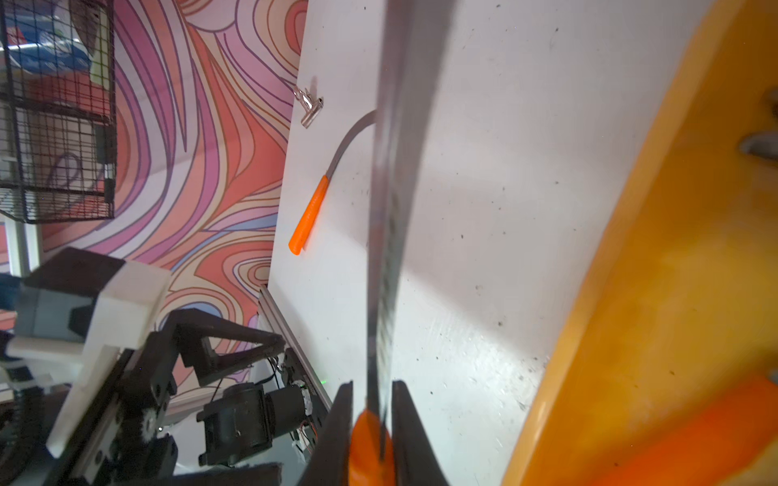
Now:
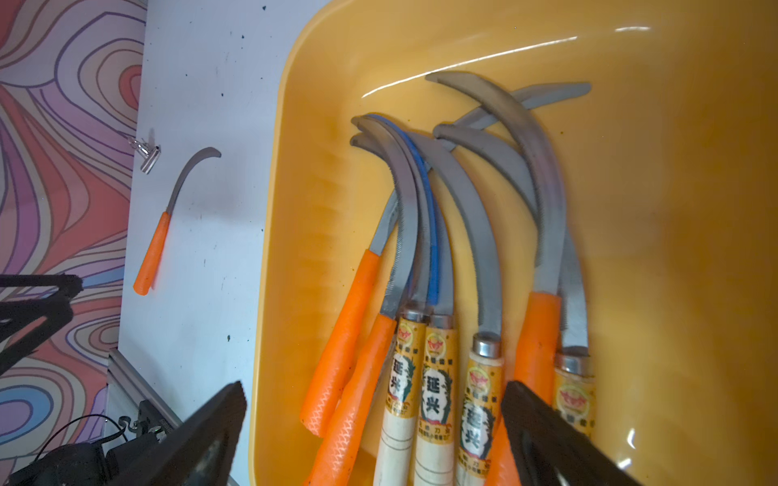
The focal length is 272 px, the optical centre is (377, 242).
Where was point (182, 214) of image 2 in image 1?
[343, 183]
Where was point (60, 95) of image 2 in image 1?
[238, 39]
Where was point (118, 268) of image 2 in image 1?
[272, 215]
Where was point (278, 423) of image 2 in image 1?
out of view
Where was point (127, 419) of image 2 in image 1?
[275, 359]
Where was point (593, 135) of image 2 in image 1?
out of view
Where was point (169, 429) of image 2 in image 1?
[312, 390]
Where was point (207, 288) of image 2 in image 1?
[365, 274]
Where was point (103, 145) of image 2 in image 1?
[268, 93]
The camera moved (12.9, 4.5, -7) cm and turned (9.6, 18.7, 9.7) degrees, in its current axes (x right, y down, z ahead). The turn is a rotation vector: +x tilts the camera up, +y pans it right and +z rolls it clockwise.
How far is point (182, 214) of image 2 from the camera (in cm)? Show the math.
In image 1: (343, 183)
Lens distortion: small
Corrected for the turn = (343, 183) rotated by (-9.6, -18.7, -9.7) degrees = (241, 241)
Disparity in x = 241 − 182 = 59 px
Pixels from centre = 241 − 377 = -136 px
Depth = (focal length × move right − pixels from centre × move ahead) / disparity = (272 × 12.9 − (-136) × (-7)) / 59 = (3508.8 − 952) / 59 = 2556.8 / 59 = 43.3 cm
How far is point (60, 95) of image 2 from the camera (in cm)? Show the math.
In image 1: (238, 39)
Lens distortion: small, but non-square pixels can throw off triangulation
Estimated depth ≈ 49.6 cm
